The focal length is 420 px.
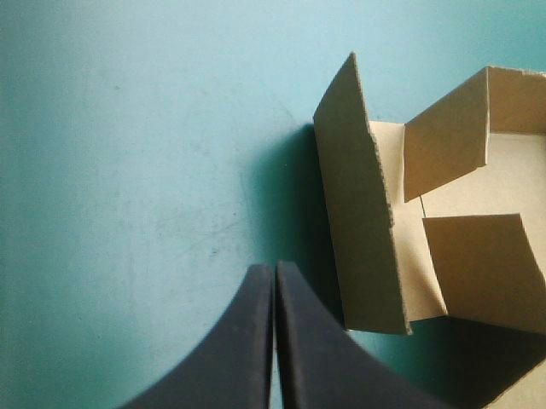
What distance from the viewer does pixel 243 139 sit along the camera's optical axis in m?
0.35

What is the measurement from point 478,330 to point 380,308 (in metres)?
0.15

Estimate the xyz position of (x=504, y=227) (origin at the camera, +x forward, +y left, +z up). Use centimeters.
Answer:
(29.4, -16.2, -3.0)

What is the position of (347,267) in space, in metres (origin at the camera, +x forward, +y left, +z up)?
(0.323, -0.060, -0.064)

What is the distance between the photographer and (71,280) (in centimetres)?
26.6

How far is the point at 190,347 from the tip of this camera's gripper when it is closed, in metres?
0.18

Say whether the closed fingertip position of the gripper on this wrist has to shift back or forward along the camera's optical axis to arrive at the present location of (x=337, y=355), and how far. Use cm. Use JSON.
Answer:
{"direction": "back", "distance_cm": 4.8}

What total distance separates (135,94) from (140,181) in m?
0.07

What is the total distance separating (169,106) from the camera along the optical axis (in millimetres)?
334

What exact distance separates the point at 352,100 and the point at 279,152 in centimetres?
8.5

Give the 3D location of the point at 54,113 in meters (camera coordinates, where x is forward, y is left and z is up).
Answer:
(0.297, 0.150, 0.049)

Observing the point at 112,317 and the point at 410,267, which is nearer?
the point at 112,317

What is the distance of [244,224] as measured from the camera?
1.067 feet

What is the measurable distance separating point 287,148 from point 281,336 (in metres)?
0.27

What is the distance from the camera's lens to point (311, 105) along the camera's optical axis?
39.3 centimetres

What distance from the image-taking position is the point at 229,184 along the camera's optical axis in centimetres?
33.2

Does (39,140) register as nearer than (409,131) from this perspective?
Yes

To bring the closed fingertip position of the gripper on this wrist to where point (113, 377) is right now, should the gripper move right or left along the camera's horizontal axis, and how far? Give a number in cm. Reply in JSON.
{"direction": "left", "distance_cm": 9.6}

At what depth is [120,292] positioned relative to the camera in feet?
0.90

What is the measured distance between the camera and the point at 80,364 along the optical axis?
9.96 inches

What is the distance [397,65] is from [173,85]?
24.9cm

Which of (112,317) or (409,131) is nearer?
(112,317)

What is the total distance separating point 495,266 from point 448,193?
0.12 m

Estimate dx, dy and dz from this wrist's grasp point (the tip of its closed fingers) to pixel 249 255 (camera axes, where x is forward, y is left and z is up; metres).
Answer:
(0.198, 0.017, -0.023)

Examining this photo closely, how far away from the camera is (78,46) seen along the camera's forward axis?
321mm
